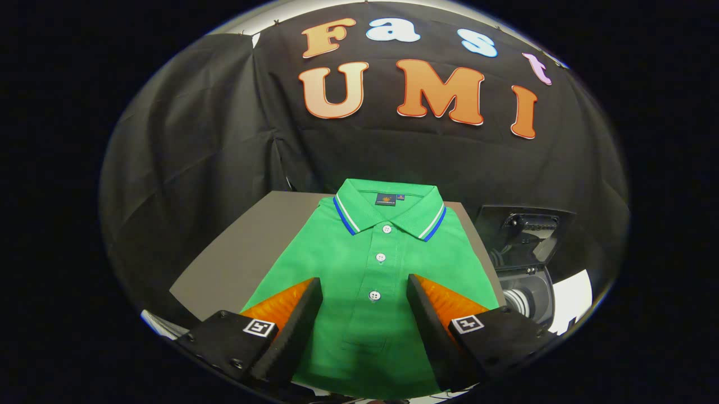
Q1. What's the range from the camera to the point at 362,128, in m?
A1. approx. 0.697 m

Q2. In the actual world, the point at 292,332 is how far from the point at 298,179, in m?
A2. approx. 0.921 m

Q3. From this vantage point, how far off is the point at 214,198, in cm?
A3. approx. 55.2 cm

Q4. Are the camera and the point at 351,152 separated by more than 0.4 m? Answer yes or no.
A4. yes

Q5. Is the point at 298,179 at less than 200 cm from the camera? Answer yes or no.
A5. yes

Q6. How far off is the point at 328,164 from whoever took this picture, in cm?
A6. approx. 83.2 cm

